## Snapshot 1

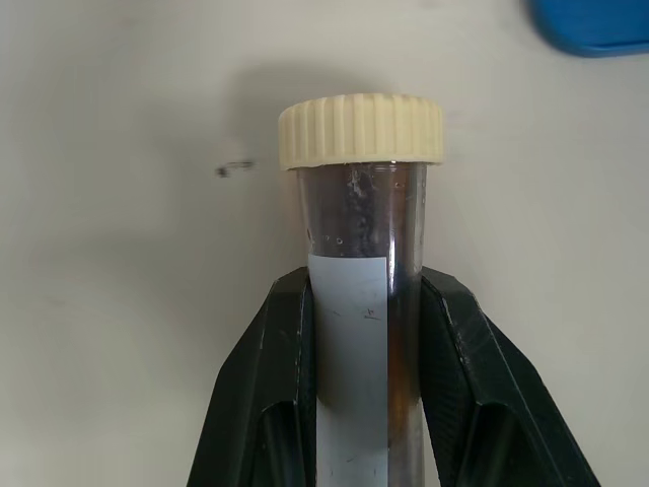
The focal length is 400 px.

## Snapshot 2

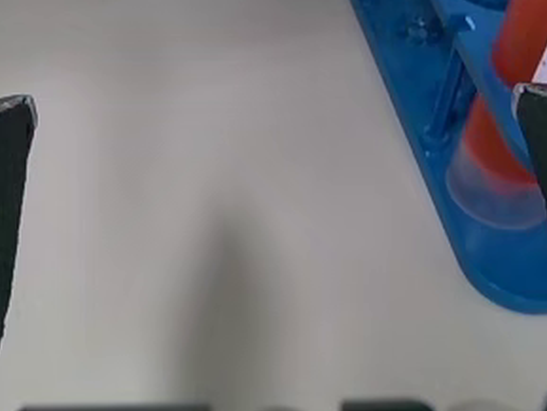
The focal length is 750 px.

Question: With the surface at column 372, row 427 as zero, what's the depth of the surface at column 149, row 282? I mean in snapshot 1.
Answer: By about 2.4 cm.

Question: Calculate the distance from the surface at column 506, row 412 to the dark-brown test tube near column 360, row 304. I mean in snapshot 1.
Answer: The distance is about 2.9 cm.

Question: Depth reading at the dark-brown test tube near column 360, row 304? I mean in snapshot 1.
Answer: Its depth is about 7.4 cm.

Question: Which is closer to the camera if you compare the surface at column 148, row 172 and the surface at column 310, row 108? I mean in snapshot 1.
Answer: It looks like the surface at column 310, row 108 is nearer.

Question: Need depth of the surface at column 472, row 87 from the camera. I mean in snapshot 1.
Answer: It's roughly 9.4 cm from the lens.

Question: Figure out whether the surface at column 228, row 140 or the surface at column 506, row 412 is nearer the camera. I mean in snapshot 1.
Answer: The surface at column 506, row 412 is the nearer one.

